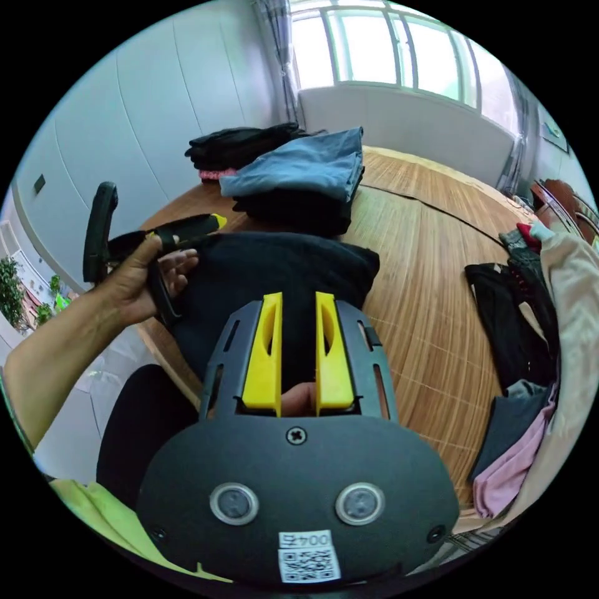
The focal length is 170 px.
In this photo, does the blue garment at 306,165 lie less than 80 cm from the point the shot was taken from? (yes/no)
yes
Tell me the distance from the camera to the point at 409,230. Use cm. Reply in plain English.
Measured from the camera, the point at 409,230 is 42.6 cm away.
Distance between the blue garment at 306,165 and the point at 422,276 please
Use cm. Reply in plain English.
As the crow flies, the blue garment at 306,165 to the point at 422,276 is 43.0 cm.
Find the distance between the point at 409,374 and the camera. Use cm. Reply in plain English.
The camera sees the point at 409,374 at a depth of 24.4 cm.
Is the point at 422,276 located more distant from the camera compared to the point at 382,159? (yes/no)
no
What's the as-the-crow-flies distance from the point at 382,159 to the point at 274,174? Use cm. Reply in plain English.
The distance from the point at 382,159 to the point at 274,174 is 96.0 cm.
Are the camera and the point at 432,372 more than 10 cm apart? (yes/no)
yes
